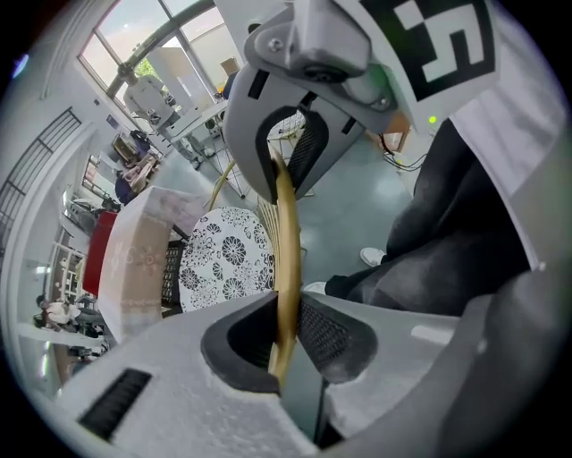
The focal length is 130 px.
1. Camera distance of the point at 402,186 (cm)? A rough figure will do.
84
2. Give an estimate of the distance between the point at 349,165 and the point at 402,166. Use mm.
483
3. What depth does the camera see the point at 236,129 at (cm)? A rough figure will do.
7
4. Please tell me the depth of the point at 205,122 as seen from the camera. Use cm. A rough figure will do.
57
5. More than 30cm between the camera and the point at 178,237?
yes
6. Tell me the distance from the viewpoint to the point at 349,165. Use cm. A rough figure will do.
102
